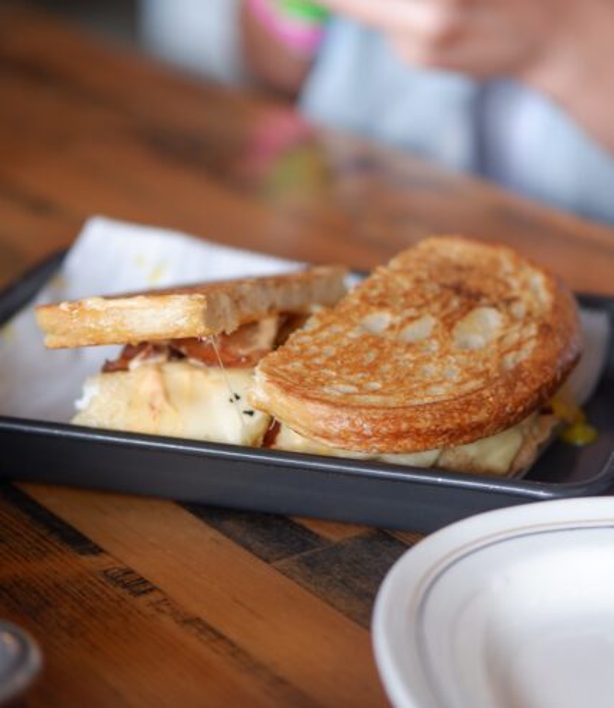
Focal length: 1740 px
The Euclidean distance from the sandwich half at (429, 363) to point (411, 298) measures 4.9 cm.
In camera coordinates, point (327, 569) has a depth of 52.8 cm.
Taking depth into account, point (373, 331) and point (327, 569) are 10.2 cm apart.
